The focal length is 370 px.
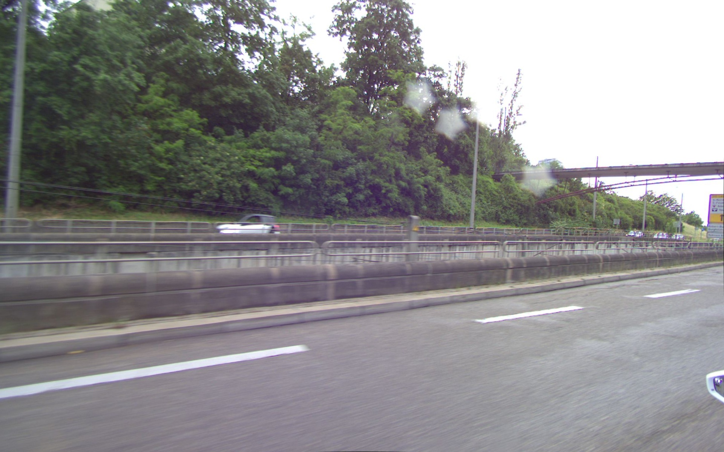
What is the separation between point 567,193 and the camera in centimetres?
5203

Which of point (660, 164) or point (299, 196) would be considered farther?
point (660, 164)

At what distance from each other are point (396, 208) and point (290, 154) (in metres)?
11.3

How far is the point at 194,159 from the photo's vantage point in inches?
880

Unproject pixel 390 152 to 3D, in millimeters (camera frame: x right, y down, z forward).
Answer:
(2141, -6031, 30435)

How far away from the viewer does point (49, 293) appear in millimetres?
4507

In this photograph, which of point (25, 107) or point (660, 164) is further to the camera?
point (660, 164)

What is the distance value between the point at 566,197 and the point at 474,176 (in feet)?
56.4

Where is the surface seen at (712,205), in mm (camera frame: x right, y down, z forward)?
(24841, -1635, 26536)

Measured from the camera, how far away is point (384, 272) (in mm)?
7345

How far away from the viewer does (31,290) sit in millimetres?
4398

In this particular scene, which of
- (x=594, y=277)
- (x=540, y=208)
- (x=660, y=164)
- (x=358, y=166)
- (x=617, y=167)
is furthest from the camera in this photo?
(x=540, y=208)

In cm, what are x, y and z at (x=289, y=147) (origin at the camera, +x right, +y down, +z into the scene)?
(-522, -538, 2559)

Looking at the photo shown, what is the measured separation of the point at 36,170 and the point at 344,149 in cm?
1877

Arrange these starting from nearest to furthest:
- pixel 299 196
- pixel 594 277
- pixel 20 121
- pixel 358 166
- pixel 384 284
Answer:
pixel 384 284 → pixel 594 277 → pixel 20 121 → pixel 299 196 → pixel 358 166

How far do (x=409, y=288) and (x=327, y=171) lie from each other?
2202cm

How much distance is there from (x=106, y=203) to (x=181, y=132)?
19.6 feet

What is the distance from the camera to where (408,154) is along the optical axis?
37641 millimetres

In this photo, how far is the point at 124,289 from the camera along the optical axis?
4.91m

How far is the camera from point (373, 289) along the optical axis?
7202mm

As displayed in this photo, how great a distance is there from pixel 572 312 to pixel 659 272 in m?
10.3

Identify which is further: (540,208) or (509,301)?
(540,208)

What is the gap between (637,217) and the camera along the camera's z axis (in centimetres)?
7769
